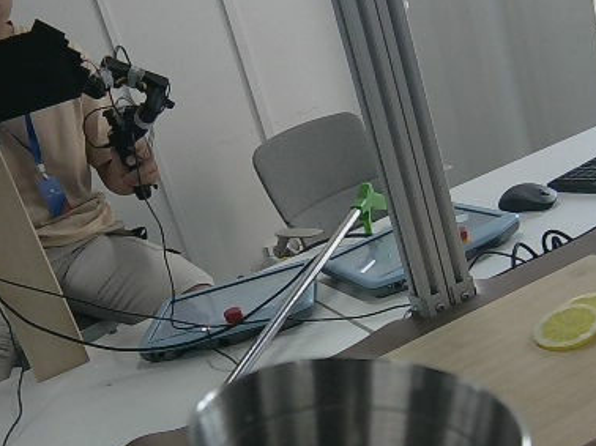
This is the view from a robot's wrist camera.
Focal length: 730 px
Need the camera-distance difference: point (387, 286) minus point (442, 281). 37.5 cm
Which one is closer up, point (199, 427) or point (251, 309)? point (199, 427)
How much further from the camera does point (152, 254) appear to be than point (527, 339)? 93.2 cm
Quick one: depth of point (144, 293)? 151.7 cm
